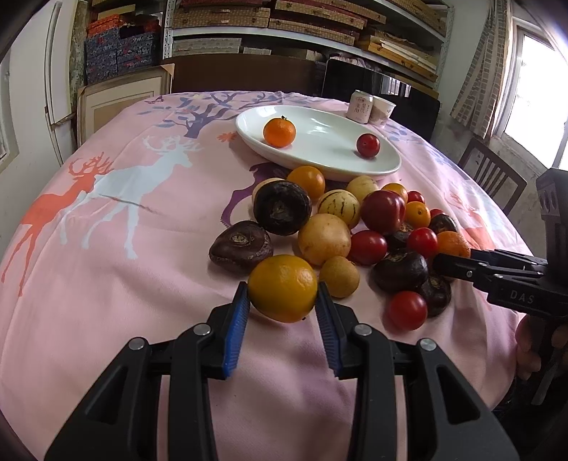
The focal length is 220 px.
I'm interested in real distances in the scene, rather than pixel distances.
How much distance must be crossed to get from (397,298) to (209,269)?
5.26 inches

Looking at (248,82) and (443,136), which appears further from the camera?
(443,136)

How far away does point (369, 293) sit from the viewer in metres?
0.155

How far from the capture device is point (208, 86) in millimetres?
994

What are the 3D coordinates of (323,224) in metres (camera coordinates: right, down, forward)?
(0.029, -0.004, 0.162)

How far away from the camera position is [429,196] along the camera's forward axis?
286mm

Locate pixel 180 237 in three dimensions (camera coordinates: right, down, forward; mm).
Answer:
(-83, 5, 164)

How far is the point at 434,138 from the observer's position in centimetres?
138.6

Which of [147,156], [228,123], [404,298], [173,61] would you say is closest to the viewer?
[404,298]

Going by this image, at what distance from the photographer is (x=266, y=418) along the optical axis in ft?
0.265

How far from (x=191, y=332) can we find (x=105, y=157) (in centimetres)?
31.2

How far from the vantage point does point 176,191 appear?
203 millimetres

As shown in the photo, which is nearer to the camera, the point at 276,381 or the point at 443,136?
the point at 276,381

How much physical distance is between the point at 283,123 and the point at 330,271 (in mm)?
219

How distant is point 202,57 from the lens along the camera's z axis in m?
0.877

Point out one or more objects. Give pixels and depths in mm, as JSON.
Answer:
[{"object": "yellow-orange citrus", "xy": [282, 287], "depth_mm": 104}, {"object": "worktop", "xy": [105, 284], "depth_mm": 113}]

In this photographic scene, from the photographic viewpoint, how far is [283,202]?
0.158 meters

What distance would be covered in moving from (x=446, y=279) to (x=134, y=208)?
300mm
